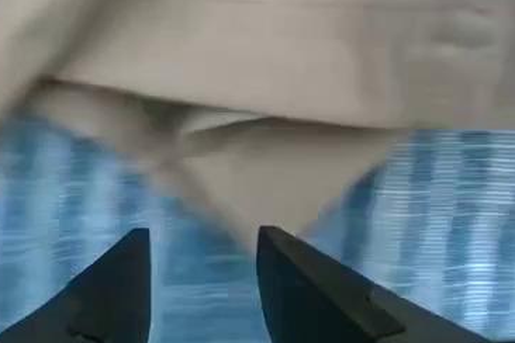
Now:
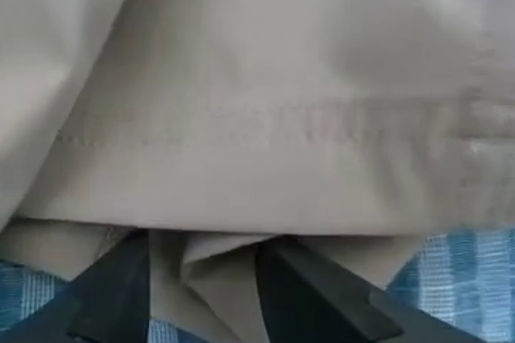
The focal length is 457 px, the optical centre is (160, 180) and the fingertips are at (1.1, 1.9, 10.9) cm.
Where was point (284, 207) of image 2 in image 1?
[278, 91]
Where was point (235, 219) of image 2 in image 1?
[235, 98]
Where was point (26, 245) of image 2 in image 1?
[50, 102]
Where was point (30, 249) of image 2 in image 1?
[53, 107]
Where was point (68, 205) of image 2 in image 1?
[90, 69]
